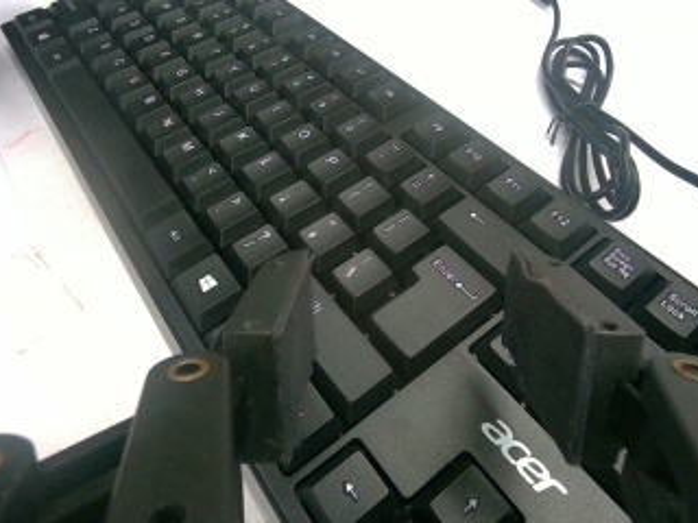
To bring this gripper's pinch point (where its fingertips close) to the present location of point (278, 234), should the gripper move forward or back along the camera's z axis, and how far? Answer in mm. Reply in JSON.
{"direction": "forward", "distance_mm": 41}

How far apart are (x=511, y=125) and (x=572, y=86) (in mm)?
33

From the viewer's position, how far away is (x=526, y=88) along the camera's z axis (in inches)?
8.81

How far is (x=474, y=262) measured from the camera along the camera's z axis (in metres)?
0.143

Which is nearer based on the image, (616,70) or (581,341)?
(581,341)

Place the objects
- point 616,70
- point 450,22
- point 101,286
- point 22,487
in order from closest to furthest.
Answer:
1. point 22,487
2. point 101,286
3. point 616,70
4. point 450,22

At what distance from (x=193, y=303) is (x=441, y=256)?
75 millimetres

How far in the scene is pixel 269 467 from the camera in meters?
0.116

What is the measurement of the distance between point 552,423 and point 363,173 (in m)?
0.114

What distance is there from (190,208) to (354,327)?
0.077m

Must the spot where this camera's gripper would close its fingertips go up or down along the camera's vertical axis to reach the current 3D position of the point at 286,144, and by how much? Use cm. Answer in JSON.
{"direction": "up", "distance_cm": 4.9}

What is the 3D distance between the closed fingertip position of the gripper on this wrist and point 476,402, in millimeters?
36

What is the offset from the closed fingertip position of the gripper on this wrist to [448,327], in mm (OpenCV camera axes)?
(14, 12, 16)

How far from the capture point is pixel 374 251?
150mm

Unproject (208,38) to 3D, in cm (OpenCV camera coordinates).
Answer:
(-6.6, -10.6, 22.6)

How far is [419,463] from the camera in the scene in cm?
11.3

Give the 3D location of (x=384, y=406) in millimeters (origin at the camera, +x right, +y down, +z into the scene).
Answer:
(9, 37, 121)

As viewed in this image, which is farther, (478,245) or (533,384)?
(478,245)

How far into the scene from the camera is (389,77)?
200 mm

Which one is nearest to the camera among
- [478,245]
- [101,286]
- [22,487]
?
[22,487]

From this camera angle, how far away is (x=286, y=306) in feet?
0.263

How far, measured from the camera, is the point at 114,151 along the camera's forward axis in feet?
0.610

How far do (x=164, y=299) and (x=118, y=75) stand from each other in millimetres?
125

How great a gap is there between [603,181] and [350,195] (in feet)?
0.315

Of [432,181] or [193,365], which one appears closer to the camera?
[193,365]

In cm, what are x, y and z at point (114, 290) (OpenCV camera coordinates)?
(-8.2, 1.0, 16.9)

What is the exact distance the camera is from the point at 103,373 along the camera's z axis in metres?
0.151
